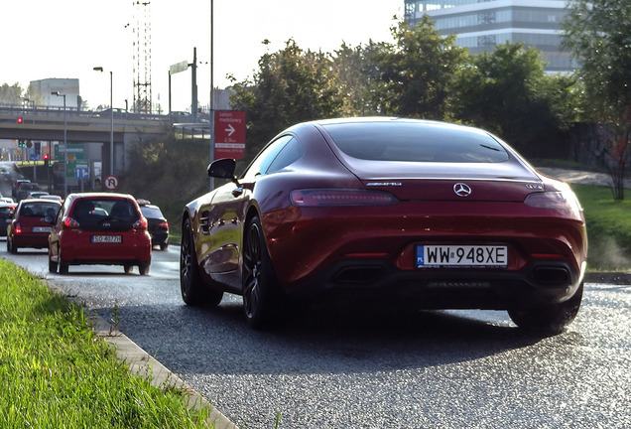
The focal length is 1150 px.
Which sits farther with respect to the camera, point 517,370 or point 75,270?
point 75,270

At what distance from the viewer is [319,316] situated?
8719mm

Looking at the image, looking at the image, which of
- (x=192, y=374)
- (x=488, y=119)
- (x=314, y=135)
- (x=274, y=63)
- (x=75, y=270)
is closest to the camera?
(x=192, y=374)

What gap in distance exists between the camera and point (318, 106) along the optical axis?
47812mm

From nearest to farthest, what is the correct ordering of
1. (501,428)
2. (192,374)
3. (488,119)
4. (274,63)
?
(501,428) → (192,374) → (274,63) → (488,119)

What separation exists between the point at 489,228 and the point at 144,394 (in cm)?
290

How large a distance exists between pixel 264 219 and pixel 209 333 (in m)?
0.92

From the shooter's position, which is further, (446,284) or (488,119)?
(488,119)

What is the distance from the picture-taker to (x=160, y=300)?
35.2ft

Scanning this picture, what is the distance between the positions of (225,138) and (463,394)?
29362 mm

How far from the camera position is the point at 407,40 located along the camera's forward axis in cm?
5541

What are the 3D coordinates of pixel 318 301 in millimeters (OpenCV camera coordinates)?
(21, 530, 7043)

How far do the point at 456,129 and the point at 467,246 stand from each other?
1.54 meters

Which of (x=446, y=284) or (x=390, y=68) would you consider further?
(x=390, y=68)

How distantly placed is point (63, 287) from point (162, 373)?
7.66 metres

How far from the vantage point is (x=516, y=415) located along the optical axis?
4.86m

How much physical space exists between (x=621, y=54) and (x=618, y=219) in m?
10.5

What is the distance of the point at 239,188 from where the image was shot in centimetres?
861

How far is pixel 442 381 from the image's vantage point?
5.70 metres

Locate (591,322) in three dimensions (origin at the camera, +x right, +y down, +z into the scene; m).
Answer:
(2.00, 0.78, 8.35)

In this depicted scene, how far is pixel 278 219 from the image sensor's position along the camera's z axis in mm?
7191

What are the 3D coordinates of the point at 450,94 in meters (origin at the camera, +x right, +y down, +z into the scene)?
(6.67, -5.88, 56.75)

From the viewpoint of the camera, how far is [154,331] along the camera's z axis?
7.89m
